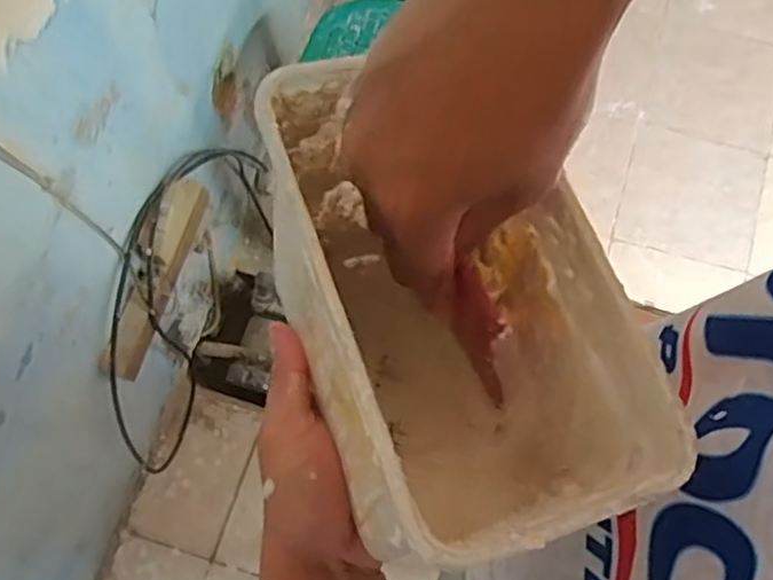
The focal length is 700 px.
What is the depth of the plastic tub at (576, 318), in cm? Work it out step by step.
Edge pixels: (363, 57), (529, 550)
Actual size ≈ 22.6 cm
Size in pixels = √((529 − 363)² + (550 − 57)²) = 520 px
Distance = focal length × actual size ÷ size in pixels = 700 × 22.6 ÷ 520 = 30.4 cm
